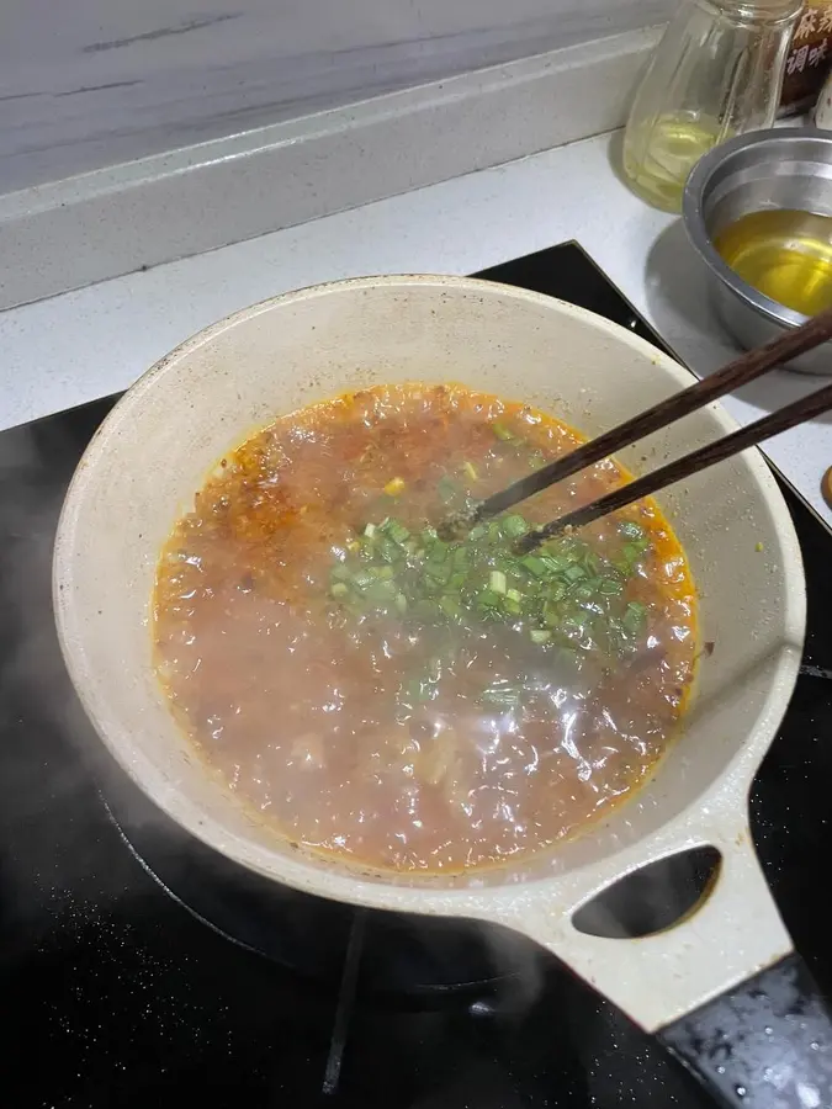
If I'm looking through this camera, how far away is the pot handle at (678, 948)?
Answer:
0.325 m
